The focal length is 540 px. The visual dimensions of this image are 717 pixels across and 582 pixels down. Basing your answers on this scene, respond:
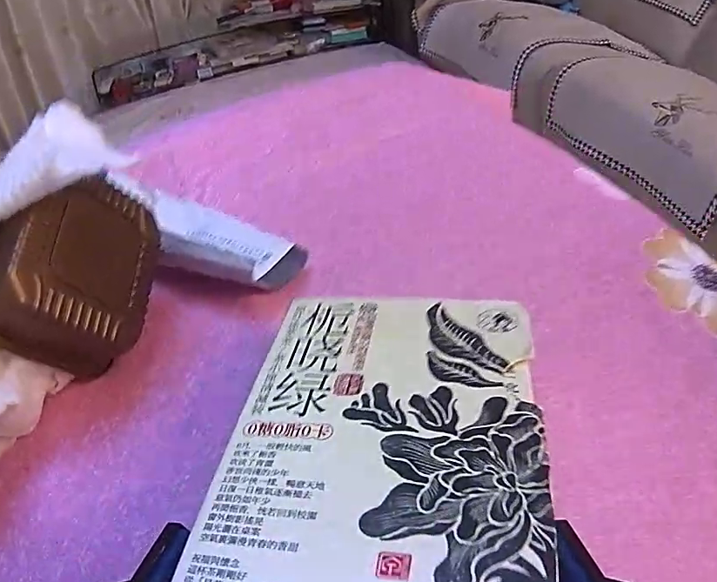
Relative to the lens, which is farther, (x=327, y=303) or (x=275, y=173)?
(x=275, y=173)

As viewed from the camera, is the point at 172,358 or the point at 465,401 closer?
the point at 465,401

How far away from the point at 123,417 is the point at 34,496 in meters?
0.041

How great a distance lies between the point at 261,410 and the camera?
0.120m

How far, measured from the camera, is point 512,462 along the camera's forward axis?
10.0 cm

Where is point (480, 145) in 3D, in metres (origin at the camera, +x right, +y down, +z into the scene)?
(0.063, -0.078, 0.270)

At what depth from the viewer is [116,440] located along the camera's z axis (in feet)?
0.512

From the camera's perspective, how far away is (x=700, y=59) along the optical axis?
1288mm

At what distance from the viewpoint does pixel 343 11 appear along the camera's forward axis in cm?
218.7

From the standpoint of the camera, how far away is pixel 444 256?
0.212m

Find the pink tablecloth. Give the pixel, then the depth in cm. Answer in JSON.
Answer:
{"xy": [452, 190], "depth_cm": 24.5}

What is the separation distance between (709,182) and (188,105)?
1691mm

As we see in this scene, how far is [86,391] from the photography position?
172 millimetres

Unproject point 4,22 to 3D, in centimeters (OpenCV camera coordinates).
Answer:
(-157.6, -133.6, 184.1)

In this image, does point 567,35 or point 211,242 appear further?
point 567,35

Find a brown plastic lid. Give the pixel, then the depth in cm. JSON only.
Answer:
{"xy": [60, 282], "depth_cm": 14.2}

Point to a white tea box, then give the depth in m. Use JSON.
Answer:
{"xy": [390, 504], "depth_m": 0.094}

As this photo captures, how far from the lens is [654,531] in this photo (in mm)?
123

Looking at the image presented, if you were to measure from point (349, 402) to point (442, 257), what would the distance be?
106 mm

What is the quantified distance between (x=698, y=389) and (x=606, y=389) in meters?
0.038

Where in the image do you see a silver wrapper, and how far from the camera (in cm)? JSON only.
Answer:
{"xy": [225, 247], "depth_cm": 19.6}
